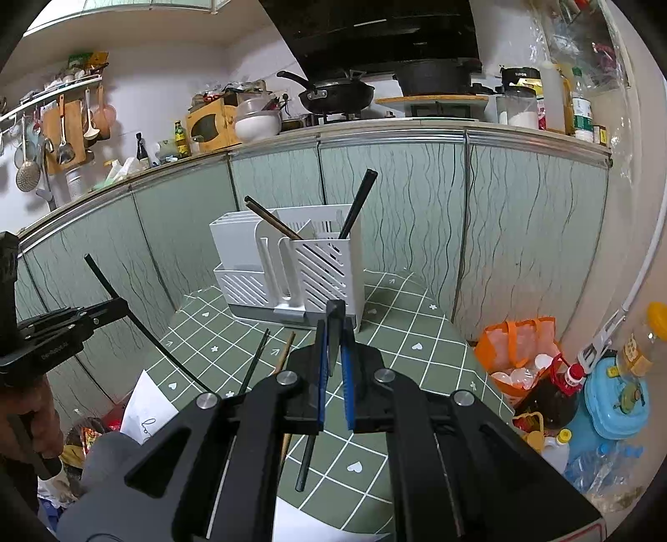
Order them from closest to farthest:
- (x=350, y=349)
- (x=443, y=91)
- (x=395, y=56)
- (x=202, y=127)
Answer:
1. (x=350, y=349)
2. (x=443, y=91)
3. (x=395, y=56)
4. (x=202, y=127)

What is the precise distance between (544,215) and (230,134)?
1346 millimetres

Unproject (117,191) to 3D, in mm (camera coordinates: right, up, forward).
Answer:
(-683, 241, 581)

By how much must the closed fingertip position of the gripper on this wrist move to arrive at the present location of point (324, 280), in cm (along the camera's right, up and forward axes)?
(-1.0, 1.7, 22.5)

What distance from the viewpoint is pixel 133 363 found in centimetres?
68.5

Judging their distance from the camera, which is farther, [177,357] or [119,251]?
[119,251]

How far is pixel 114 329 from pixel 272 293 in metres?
0.703

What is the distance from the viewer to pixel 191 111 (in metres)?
1.154

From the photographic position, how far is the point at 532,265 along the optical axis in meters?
0.556

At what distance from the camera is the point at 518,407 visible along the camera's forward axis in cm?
42.1

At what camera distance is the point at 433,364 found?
0.316 m

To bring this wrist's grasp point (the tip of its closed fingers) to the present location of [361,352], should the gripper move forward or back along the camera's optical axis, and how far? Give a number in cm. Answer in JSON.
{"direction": "back", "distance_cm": 3.1}

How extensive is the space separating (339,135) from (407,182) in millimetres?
248

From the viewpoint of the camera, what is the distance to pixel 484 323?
0.715m

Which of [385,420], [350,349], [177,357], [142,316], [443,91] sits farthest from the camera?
[142,316]

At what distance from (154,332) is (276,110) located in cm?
96.5

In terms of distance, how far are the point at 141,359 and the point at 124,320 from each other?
174mm

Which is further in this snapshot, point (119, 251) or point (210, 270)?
point (210, 270)

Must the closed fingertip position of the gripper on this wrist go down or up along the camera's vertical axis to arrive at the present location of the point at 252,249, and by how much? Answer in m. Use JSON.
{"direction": "up", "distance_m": 0.062}

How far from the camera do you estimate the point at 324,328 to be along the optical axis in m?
0.114

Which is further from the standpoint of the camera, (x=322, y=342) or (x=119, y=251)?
(x=119, y=251)

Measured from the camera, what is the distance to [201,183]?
0.878m

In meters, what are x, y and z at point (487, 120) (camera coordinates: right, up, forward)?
(0.693, 0.646, 0.839)

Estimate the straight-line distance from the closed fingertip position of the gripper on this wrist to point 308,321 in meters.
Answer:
0.281

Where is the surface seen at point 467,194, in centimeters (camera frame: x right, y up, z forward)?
(35.7, 18.8, 58.3)

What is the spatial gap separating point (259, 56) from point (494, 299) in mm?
1829

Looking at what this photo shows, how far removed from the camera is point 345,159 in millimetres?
725
